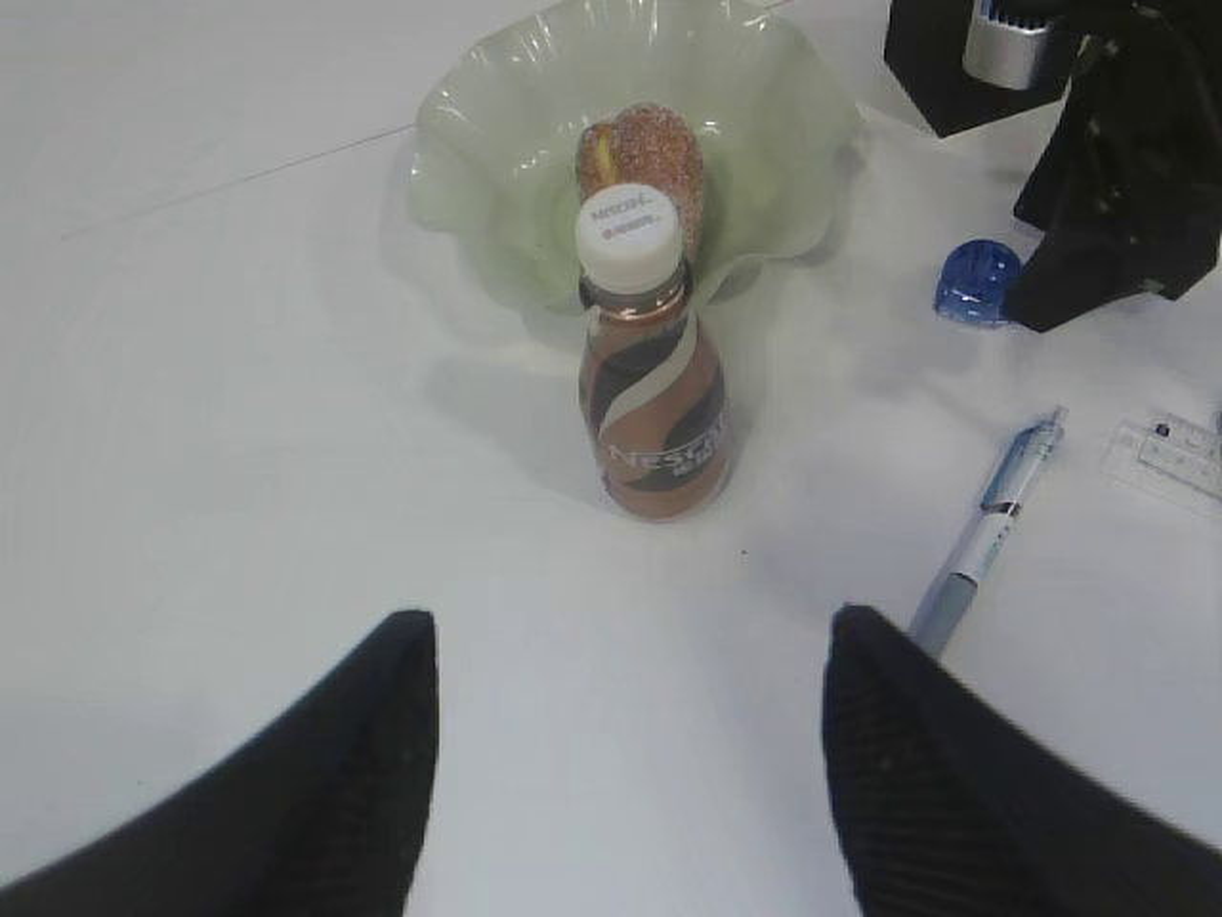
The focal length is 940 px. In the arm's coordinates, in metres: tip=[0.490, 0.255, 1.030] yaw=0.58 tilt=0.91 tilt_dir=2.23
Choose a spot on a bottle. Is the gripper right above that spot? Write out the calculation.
Bottle: pixel (652, 390)
Spot straight below the gripper: (690, 881)
Offset right in the image: about -0.006 m
Offset up in the image: about 0.143 m
Image right, in the arm's axes = (cos(yaw), sin(yaw)) = (cos(0.58), sin(0.58)) = (0.836, 0.548)
Image up, in the arm's axes = (-sin(yaw), cos(yaw)) = (-0.548, 0.836)
Move = offset right * image right + offset up * image up = -0.006 * (0.836, 0.548) + 0.143 * (-0.548, 0.836) = (-0.083, 0.116) m
New position = tip + move = (0.490, 0.255) + (-0.083, 0.116) = (0.407, 0.371) m
Length of the move = sqrt((-0.083)^2 + 0.116^2) = 0.143 m
Lined up (within 0.02 m)? 0.143 >= 0.02, so no
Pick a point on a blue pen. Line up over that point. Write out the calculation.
Blue pen: pixel (1033, 447)
Spot straight below the gripper: (690, 881)
Offset right in the image: about 0.149 m
Offset up in the image: about 0.163 m
Image right, in the arm's axes = (cos(yaw), sin(yaw)) = (cos(0.58), sin(0.58)) = (0.836, 0.548)
Image up, in the arm's axes = (-sin(yaw), cos(yaw)) = (-0.548, 0.836)
Move = offset right * image right + offset up * image up = 0.149 * (0.836, 0.548) + 0.163 * (-0.548, 0.836) = (0.035, 0.218) m
New position = tip + move = (0.490, 0.255) + (0.035, 0.218) = (0.525, 0.473) m
Length of the move = sqrt(0.035^2 + 0.218^2) = 0.221 m
Lined up to begin with (within 0.02 m)? 0.221 >= 0.02, so no
